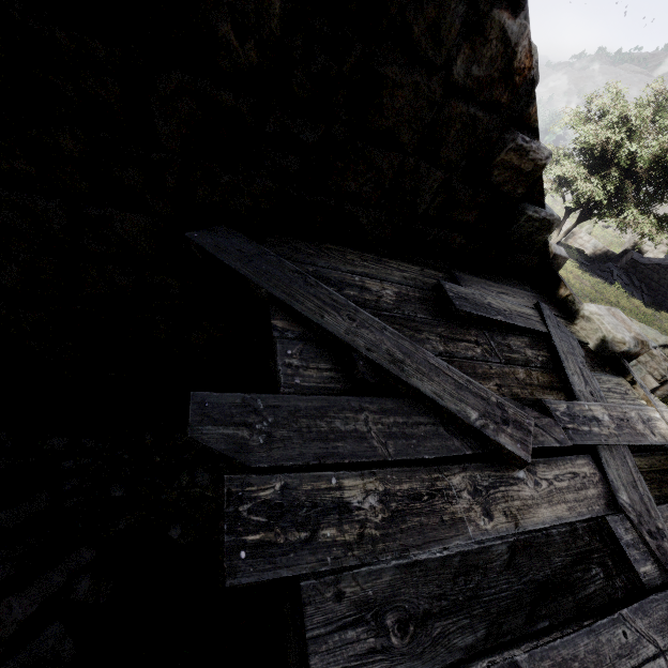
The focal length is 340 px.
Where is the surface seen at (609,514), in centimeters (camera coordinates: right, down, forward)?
(178, 117, 219)

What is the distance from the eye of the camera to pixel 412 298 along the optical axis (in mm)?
2971

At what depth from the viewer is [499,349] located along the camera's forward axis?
2995mm

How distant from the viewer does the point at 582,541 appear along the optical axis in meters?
1.96

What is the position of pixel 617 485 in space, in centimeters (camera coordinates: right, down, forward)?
(194, 104, 233)

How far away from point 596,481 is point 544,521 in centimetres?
72

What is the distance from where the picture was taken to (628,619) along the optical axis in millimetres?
1708

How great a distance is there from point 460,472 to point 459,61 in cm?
257

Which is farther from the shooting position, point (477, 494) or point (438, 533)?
point (477, 494)

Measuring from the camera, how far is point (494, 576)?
5.26 ft

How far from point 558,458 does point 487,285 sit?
196 centimetres

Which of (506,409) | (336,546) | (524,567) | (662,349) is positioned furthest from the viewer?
(662,349)

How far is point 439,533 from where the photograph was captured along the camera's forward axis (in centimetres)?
162

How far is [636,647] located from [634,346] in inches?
119

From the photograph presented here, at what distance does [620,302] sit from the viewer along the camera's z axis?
809 inches

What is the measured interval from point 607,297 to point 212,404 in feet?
84.0

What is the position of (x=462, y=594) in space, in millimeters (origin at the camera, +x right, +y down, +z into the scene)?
(565, 1146, 1491)

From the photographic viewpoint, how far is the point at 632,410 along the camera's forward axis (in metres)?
3.07

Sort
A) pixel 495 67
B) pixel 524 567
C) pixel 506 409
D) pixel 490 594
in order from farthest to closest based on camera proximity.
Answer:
pixel 495 67 > pixel 506 409 > pixel 524 567 > pixel 490 594

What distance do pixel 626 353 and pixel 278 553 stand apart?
14.0 feet

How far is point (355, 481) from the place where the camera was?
1.62 m

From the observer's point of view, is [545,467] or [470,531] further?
[545,467]

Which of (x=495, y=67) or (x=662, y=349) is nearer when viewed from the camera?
(x=495, y=67)
